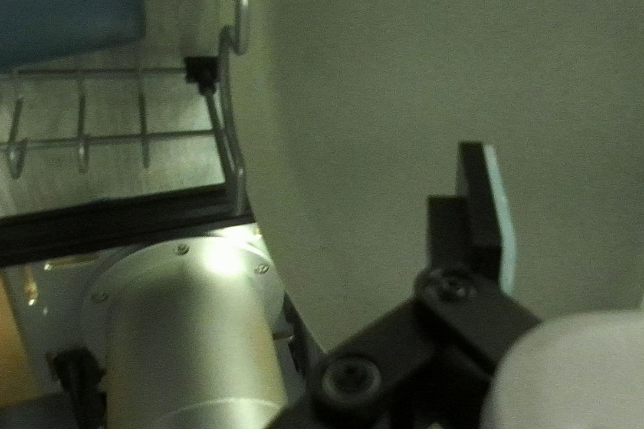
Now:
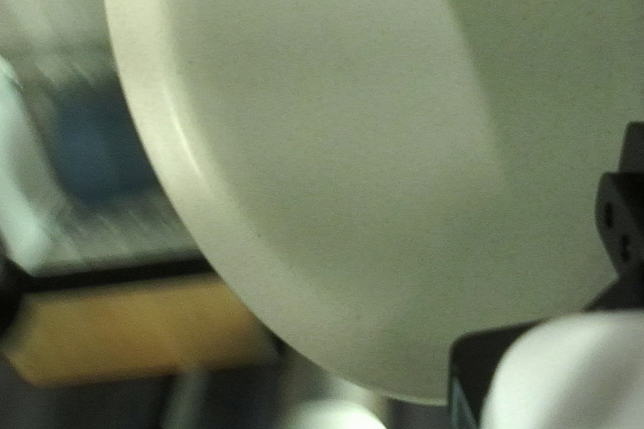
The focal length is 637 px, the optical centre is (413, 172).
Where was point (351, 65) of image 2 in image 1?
out of view
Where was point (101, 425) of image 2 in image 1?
out of view
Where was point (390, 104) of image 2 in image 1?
out of view
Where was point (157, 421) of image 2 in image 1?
out of view
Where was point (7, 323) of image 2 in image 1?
out of view
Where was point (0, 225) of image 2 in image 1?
out of view
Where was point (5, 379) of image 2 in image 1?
out of view
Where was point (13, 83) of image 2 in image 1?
out of view
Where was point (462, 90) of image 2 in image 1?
out of view
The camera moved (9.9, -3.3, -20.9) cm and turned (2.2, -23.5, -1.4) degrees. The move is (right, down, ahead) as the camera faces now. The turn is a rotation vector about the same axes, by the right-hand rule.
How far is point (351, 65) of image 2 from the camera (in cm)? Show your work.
Match in image 1: out of view, so can't triangulate
Depth by eye: about 24.2 cm
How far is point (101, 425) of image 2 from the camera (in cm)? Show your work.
Match in image 1: out of view, so can't triangulate
Depth by eye: about 79.4 cm
